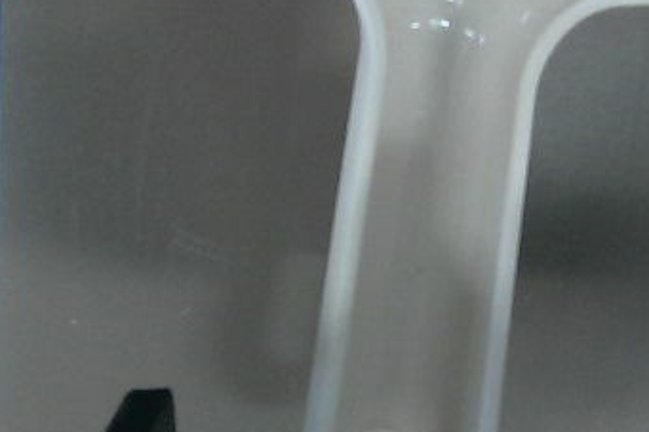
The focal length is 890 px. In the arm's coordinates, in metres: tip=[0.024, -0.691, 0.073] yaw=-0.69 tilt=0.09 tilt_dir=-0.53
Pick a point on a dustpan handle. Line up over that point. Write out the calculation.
Dustpan handle: at (419, 303)
Going straight down, the gripper lands at: (440, 400)
Offset right in the picture ≈ -0.005 m
Offset up in the picture ≈ 0.020 m
Picture right, in the arm's axes = (cos(yaw), sin(yaw)) = (cos(-0.69), sin(-0.69)) = (0.771, -0.637)
Picture up, in the arm's axes = (-sin(yaw), cos(yaw)) = (0.637, 0.771)
Move = offset right × picture right + offset up × picture up = -0.005 × (0.771, -0.637) + 0.020 × (0.637, 0.771) = (0.009, 0.019) m
Goal = tip + move = (0.024, -0.691) + (0.009, 0.019) = (0.033, -0.672) m
Length of the move = √(0.009² + 0.019²) = 0.021 m
Lined up to begin with (within 0.02 m)? 0.021 ≥ 0.02, so no
